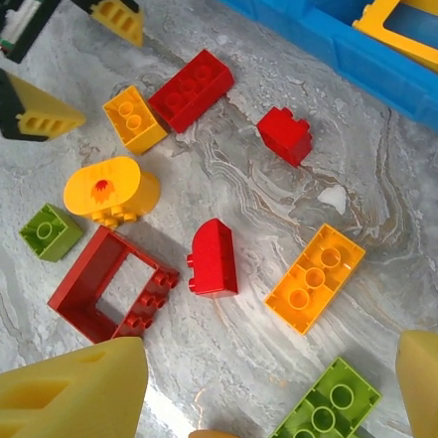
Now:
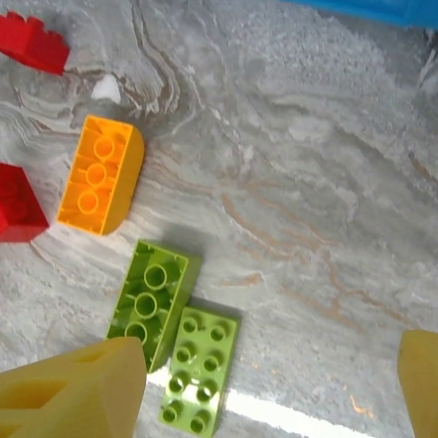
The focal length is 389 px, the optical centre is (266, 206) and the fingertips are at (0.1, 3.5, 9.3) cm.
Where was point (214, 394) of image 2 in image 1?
out of view
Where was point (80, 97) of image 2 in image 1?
[307, 194]
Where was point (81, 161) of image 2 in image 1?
[305, 260]
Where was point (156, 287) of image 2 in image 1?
[339, 407]
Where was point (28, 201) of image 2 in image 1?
[230, 264]
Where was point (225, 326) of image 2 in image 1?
out of view
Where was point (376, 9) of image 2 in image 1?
out of view
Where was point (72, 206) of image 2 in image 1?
[282, 294]
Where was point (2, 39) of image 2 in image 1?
[273, 128]
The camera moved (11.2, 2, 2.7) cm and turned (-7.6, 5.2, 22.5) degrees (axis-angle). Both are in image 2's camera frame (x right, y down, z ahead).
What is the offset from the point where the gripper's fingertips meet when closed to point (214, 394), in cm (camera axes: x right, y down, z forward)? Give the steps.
Same point in image 1: out of view, so can't triangulate
Estimated depth ≈ 20.1 cm
Right of the camera = (x - centre x) · depth / focal length = (214 - 266) · 20.1 / 389 = -2.7 cm
Down from the camera = (y - centre y) · depth / focal length = (394 - 206) · 20.1 / 389 = 9.7 cm
From the fingertips = (right, down, depth) - fingertips = (-2.7, 9.7, 20.1) - (0.1, 3.5, 9.3) = (-2.8, 6.2, 10.8) cm
If I closed now, would that point be between the fingertips? no
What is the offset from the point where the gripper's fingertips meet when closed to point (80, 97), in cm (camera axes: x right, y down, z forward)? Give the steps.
Same point in image 1: (307, 194)
Lens distortion: small
Corrected for the turn = (307, 194) rotated by (7.6, -5.2, -22.5) degrees = (255, 135)
Disparity in x = 255 - 80 = 175 px
Pixels from centre = 255 - 266 = -11 px
Depth = (focal length · move right - pixels from centre · move ahead) / disparity = (389 · 11.2 - (-11) · 2.7) / 175 = (4356.8 - (-29.7)) / 175 = 4386.5 / 175 = 25.1 cm
Right of the camera = (x - centre x) · depth / focal length = (80 - 266) · 25.1 / 389 = -12.0 cm
Down from the camera = (y - centre y) · depth / focal length = (97 - 206) · 25.1 / 389 = -7.0 cm
From the fingertips = (right, down, depth) - fingertips = (-12.0, -7.0, 25.1) - (0.1, 3.5, 9.3) = (-12.1, -10.5, 15.8) cm
If I closed now, would that point be between the fingertips? no
